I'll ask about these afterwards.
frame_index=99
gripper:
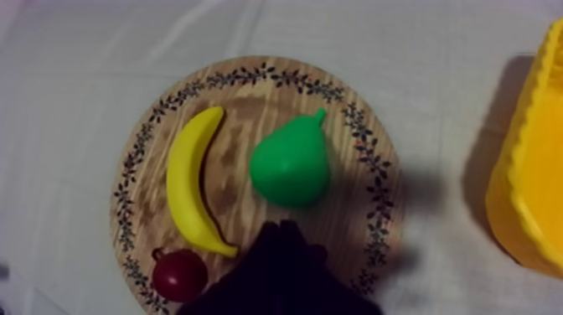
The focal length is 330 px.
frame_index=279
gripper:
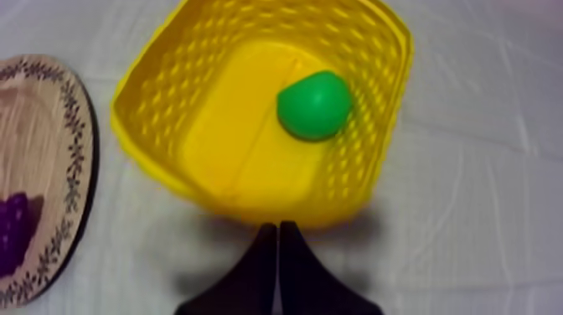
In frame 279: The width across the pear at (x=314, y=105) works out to 6.6 centimeters.
